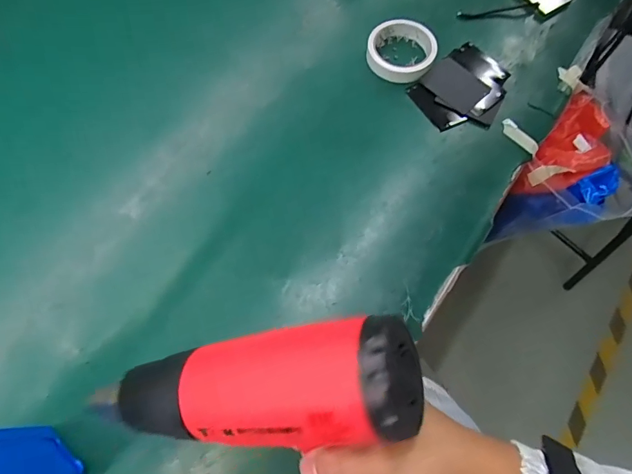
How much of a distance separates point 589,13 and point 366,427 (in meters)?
0.660

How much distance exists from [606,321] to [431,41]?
90.0cm

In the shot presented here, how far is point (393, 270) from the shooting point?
47.1cm

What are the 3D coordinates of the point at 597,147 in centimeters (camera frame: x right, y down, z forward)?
(39.0, -12.4, 58.7)

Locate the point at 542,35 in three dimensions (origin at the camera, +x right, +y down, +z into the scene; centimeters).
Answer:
(31.2, -27.7, 58.4)

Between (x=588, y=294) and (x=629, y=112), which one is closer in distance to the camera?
(x=629, y=112)

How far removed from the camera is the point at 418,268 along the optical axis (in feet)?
1.546

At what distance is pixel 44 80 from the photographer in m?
0.553

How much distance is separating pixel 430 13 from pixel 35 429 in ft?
2.267

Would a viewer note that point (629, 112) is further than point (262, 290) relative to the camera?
Yes

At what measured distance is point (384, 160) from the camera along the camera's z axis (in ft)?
1.706

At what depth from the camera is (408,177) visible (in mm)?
516

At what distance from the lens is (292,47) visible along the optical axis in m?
0.585

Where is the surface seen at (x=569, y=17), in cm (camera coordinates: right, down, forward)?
(36.0, -31.2, 60.2)

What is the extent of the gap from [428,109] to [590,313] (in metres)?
0.856

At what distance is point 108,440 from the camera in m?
0.411

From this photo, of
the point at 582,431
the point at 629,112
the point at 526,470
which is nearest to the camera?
the point at 526,470

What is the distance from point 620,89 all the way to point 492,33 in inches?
10.74

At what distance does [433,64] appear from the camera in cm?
57.1

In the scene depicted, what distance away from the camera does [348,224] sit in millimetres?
492

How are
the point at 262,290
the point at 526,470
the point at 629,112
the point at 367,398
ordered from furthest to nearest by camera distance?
the point at 629,112
the point at 262,290
the point at 526,470
the point at 367,398

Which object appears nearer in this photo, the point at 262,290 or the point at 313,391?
the point at 313,391

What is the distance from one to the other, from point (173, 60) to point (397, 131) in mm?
329
